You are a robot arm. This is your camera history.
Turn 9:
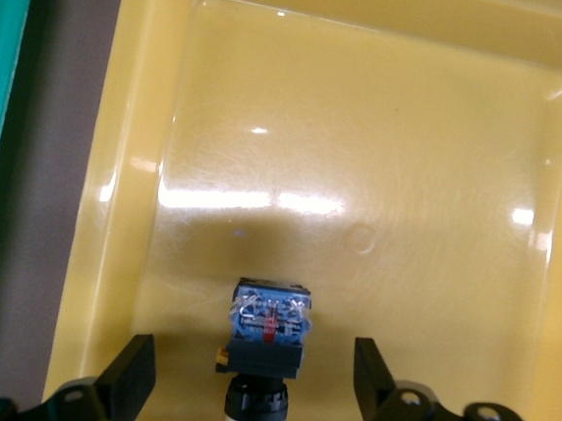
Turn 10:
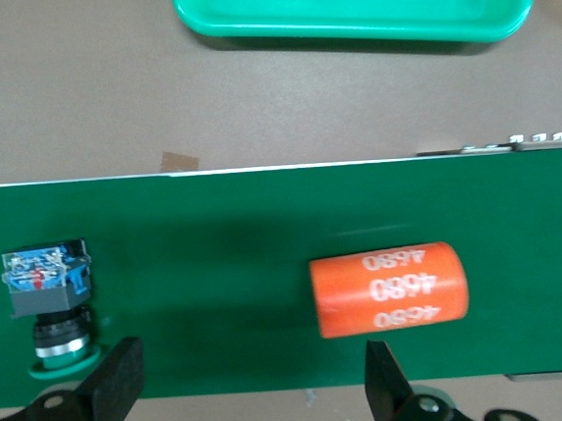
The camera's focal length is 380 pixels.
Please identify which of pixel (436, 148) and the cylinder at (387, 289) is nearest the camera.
The cylinder at (387, 289)
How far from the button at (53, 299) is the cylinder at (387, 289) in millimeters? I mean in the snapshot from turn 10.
192 mm
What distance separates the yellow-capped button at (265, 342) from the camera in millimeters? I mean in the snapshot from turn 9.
167 mm
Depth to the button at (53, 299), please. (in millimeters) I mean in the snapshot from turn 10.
219 mm
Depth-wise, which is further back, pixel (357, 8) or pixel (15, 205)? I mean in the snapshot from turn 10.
Pixel (357, 8)
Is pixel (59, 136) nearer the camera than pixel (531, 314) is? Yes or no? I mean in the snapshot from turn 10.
No
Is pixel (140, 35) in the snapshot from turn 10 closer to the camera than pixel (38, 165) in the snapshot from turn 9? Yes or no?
No
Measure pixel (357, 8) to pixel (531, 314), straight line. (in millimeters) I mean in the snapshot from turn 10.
250 mm
